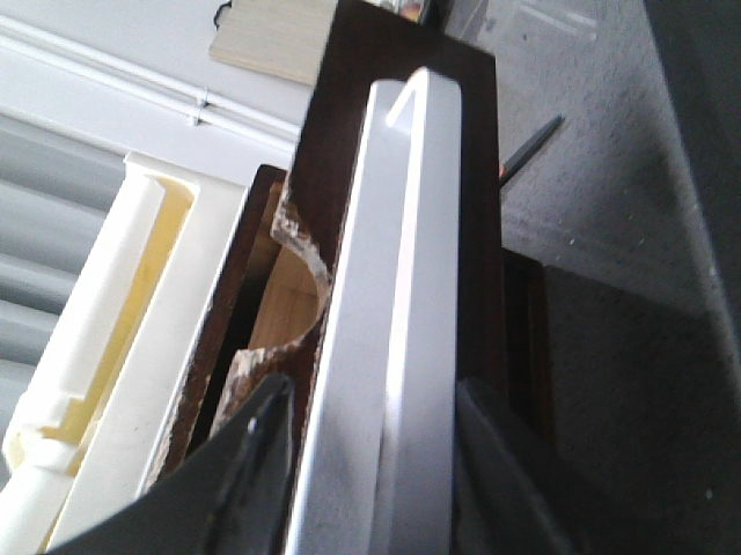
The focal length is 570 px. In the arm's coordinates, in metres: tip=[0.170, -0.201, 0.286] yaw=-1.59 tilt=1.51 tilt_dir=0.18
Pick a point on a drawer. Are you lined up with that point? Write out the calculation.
Drawer: at (388, 290)
Spot straight below the gripper: (369, 416)
Offset right in the image ~ 0.019 m
Offset up in the image ~ 0.017 m
Image right, in the arm's axes = (cos(yaw), sin(yaw)) = (cos(-1.59), sin(-1.59)) = (-0.019, -1.000)
Image up, in the arm's axes = (-sin(yaw), cos(yaw)) = (1.000, -0.019)
Move = offset right * image right + offset up * image up = 0.019 * (-0.019, -1.000) + 0.017 * (1.000, -0.019) = (0.017, -0.019) m
Target = tip + move = (0.170, -0.201) + (0.017, -0.019) = (0.187, -0.220) m
Distance to move = sqrt(0.017**2 + (-0.019)**2) = 0.025 m
Lined up (within 0.02 m)? 0.025 >= 0.02, so no
